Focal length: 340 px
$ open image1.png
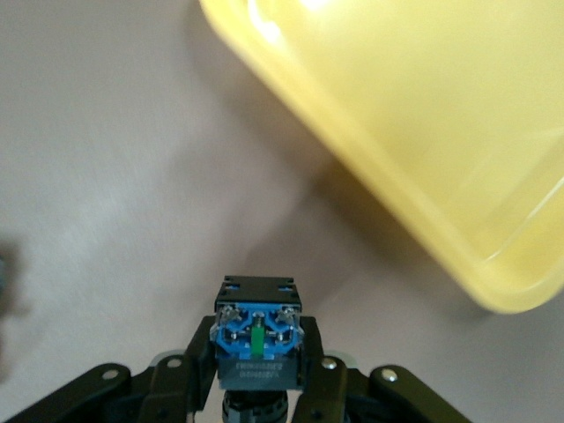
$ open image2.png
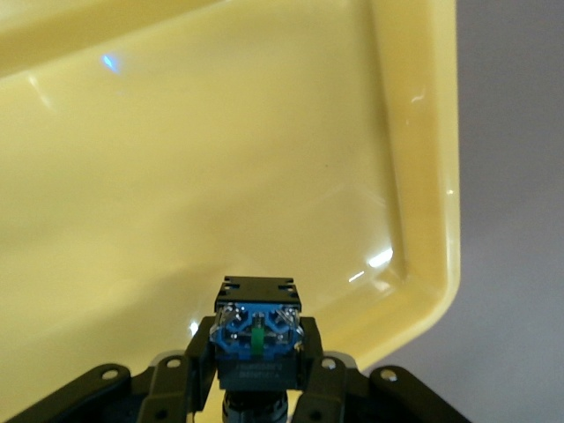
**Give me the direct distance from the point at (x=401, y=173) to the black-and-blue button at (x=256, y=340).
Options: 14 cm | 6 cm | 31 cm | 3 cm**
14 cm

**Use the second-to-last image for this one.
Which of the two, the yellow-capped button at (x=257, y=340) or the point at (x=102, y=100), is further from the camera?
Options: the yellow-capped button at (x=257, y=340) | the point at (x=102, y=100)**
the point at (x=102, y=100)

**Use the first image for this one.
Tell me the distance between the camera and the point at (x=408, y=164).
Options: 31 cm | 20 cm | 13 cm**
20 cm

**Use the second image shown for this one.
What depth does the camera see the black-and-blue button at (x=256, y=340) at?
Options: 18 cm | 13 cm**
13 cm

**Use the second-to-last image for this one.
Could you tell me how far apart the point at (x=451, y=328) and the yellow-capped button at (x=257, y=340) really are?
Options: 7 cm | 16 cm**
16 cm

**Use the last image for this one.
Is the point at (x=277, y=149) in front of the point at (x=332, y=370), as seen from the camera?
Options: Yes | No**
No

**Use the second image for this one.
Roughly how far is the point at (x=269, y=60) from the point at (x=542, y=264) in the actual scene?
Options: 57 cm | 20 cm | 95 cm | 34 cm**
34 cm

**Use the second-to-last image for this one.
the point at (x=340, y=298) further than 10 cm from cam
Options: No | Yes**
Yes

